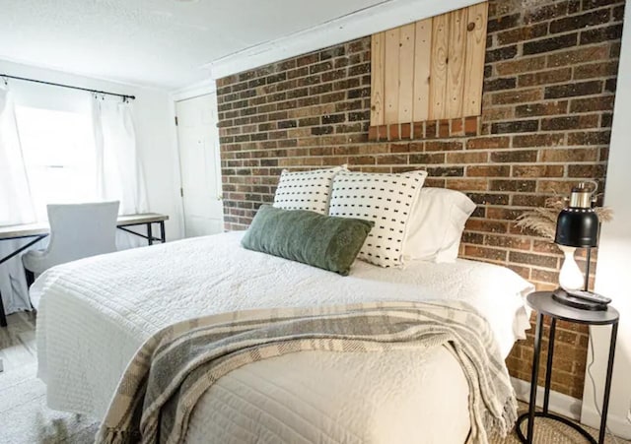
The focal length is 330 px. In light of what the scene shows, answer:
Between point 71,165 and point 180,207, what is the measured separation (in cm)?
119

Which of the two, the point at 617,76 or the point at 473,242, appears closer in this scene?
the point at 617,76

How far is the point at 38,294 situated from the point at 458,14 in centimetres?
255

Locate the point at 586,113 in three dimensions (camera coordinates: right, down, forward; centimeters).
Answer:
(118, -47, 145)

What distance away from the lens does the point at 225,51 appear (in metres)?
2.66

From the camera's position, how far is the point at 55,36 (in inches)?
91.1

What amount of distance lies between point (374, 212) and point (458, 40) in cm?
101

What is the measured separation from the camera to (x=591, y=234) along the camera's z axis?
122cm

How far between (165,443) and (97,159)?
3.45 m

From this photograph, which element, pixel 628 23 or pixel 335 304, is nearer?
pixel 335 304

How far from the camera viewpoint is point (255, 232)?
1.88 meters

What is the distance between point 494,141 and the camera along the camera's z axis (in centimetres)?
170

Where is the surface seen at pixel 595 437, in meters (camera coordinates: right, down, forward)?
(1.26, 0.97, 1.50)

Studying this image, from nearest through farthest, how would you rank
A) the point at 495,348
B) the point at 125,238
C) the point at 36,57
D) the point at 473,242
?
the point at 495,348
the point at 473,242
the point at 36,57
the point at 125,238

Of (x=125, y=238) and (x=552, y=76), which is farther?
(x=125, y=238)

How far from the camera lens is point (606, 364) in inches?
59.5

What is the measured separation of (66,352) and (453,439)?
1.43 metres

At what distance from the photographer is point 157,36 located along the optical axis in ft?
7.59

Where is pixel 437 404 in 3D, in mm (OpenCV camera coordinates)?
(269, 404, 739)

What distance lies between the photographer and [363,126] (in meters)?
2.16

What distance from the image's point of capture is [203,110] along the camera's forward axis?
3656 millimetres

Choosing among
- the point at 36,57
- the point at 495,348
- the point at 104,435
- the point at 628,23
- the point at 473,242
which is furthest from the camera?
the point at 36,57

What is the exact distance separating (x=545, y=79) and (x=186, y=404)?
189cm
